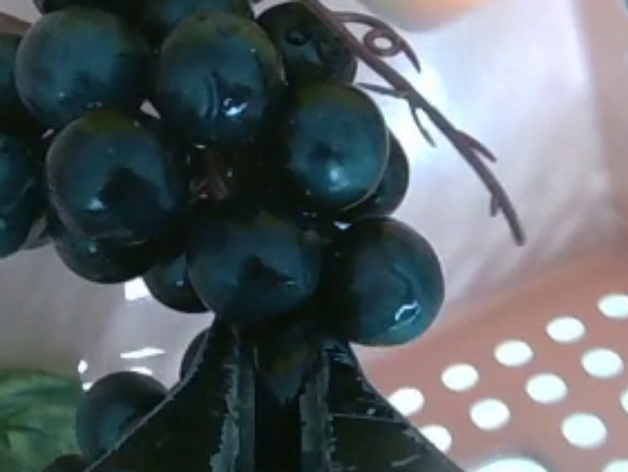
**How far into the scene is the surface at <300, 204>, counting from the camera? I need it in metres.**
0.115 m.

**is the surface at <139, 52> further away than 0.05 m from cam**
Yes.

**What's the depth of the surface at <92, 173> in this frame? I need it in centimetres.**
10.6 cm.

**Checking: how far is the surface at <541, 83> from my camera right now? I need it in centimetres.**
21.5 cm.

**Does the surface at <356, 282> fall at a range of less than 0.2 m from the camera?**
Yes.

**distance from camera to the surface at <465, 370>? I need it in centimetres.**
21.8 cm.

